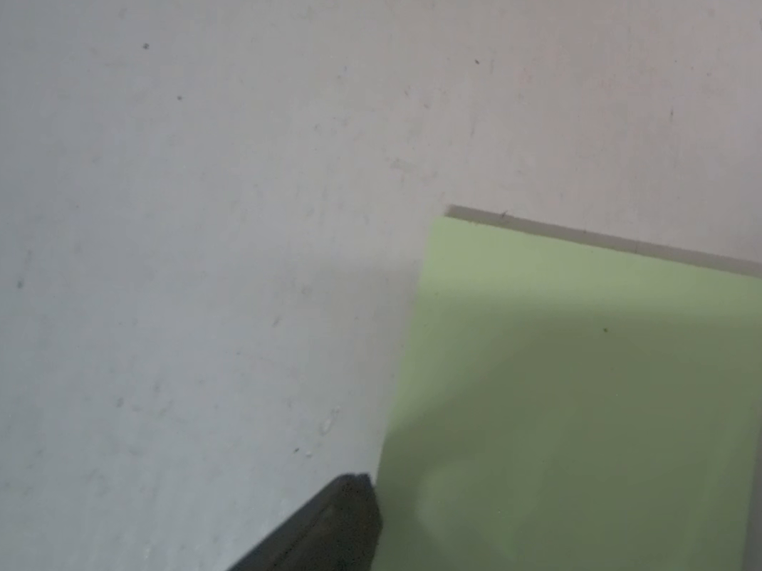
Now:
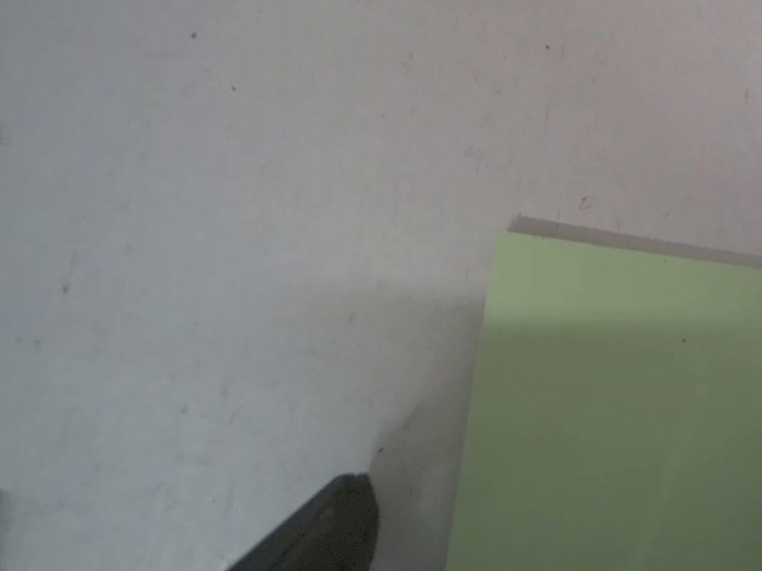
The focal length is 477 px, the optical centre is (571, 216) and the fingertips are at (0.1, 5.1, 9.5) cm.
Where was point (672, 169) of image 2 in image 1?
[595, 183]
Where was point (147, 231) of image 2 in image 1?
[95, 231]
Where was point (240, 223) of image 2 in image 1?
[181, 225]
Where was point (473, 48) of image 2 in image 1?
[406, 62]
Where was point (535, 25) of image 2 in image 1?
[467, 40]
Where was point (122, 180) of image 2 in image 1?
[75, 182]
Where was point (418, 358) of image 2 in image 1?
[339, 362]
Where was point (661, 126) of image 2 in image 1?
[586, 141]
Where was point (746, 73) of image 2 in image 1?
[674, 90]
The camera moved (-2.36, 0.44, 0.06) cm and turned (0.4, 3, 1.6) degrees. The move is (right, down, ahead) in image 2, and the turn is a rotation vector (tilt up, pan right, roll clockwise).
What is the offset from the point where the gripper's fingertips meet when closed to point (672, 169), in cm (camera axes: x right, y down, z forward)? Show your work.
Match in image 1: (595, 183)
Lens distortion: small
Without the rotation = (595, 183) rotated by (-0.4, -3, -1.6) degrees = (569, 186)
Shift in x = 569 - 672 = -103 px
Pixels from centre = 569 - 571 = -2 px
Depth = (focal length * move right - pixels from centre * move ahead) / shift = (477 * (-2.36) - (-2) * 0.06) / (-103) = (-1125.72 - (-0.12)) / (-103) = -1125.6 / (-103) = 10.9 cm
Right of the camera = (x - centre x) * depth / focal length = (672 - 571) * 10.9 / 477 = 2.3 cm
Down from the camera = (y - centre y) * depth / focal length = (169 - 216) * 10.9 / 477 = -1.1 cm
Offset = (right, down, depth) - fingertips = (2.3, -1.1, 10.9) - (0.1, 5.1, 9.5) = (2.2, -6.2, 1.4) cm
Between the fingers? no
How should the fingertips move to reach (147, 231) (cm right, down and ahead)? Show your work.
Match in image 1: (95, 231)
Lens distortion: small
Without the rotation = (95, 231) rotated by (-0.4, -3, -1.6) degrees = (43, 250)
Shift in x = 43 - 147 = -104 px
Pixels from centre = 43 - 571 = -528 px
Depth = (focal length * move right - pixels from centre * move ahead) / shift = (477 * (-2.36) - (-528) * 0.06) / (-104) = (-1125.72 - (-31.68)) / (-104) = -1094.04 / (-104) = 10.5 cm
Right of the camera = (x - centre x) * depth / focal length = (147 - 571) * 10.5 / 477 = -9.3 cm
Down from the camera = (y - centre y) * depth / focal length = (231 - 216) * 10.5 / 477 = 0.3 cm
Offset = (right, down, depth) - fingertips = (-9.3, 0.3, 10.5) - (0.1, 5.1, 9.5) = (-9.4, -4.8, 1.0) cm
Between the fingers? no
